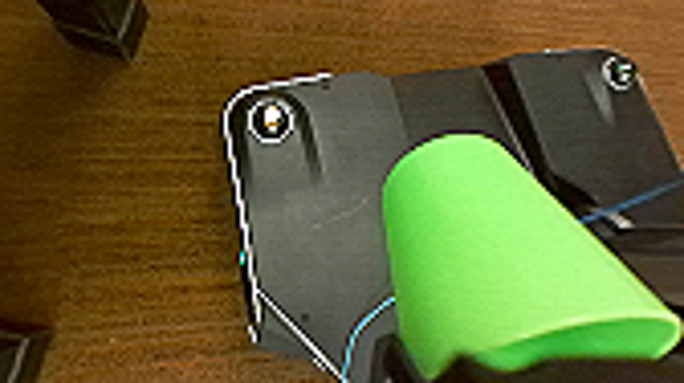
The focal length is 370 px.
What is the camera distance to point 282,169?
17.54 inches

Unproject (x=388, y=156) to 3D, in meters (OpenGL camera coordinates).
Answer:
(0.060, 0.045, -0.475)

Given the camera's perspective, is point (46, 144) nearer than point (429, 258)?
No

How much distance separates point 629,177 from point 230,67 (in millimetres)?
696

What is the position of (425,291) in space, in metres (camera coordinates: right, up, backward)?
(0.029, -0.035, -0.129)

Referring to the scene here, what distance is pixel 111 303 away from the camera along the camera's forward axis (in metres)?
0.62

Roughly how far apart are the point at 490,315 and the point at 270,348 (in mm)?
379

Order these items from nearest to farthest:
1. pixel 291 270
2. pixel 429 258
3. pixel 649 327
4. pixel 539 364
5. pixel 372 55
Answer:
1. pixel 539 364
2. pixel 649 327
3. pixel 429 258
4. pixel 291 270
5. pixel 372 55

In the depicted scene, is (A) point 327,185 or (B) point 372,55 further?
(B) point 372,55

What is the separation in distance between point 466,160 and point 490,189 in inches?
0.81

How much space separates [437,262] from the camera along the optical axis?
0.421ft

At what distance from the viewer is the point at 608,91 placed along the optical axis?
0.57 meters

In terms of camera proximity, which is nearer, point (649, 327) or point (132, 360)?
point (649, 327)

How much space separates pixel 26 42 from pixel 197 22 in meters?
0.30

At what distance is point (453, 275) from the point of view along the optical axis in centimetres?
12.0

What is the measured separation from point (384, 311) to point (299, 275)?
10.5 centimetres

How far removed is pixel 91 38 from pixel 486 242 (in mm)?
863

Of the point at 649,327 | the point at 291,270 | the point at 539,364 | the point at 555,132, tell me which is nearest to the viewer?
the point at 539,364

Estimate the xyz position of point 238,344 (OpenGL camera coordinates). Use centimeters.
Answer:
(-17.1, -25.3, -61.1)

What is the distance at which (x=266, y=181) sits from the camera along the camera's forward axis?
1.438 feet

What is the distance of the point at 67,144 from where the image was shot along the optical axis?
0.65 metres

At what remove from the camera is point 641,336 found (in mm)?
105

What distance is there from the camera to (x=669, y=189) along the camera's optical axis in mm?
541
